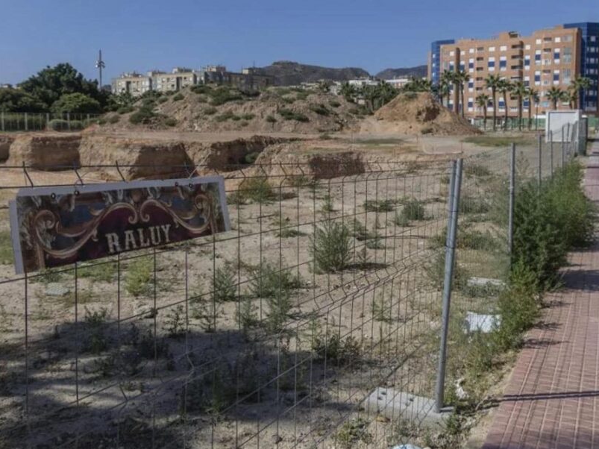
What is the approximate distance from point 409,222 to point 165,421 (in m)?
8.48

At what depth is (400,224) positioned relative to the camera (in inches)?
456

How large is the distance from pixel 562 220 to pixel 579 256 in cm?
137

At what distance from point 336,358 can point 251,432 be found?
1456mm

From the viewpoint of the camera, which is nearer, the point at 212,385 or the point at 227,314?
the point at 212,385

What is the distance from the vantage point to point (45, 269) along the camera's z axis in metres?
2.59

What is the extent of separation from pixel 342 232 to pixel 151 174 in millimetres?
22280

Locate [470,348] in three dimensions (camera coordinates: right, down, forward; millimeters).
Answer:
(1464, 1064, 6503)

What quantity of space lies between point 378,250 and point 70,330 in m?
5.49

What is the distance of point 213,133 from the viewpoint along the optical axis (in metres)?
60.0

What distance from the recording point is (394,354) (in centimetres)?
678

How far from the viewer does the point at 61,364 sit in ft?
22.0

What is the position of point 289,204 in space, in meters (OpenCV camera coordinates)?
(-0.26, -0.51, 19.58)

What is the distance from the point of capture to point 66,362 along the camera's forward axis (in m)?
6.74

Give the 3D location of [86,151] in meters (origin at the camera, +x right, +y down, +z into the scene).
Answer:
(-12.58, -4.31, 45.71)

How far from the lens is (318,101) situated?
2817 inches

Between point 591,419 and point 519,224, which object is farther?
point 519,224

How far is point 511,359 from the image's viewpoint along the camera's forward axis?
652 cm

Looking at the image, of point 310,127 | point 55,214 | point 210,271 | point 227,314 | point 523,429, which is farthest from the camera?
point 310,127

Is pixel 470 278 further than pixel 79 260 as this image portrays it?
Yes

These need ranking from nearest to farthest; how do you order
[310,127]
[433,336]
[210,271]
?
1. [433,336]
2. [210,271]
3. [310,127]

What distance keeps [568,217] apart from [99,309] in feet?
21.4

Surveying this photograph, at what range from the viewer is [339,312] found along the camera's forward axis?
8408 millimetres
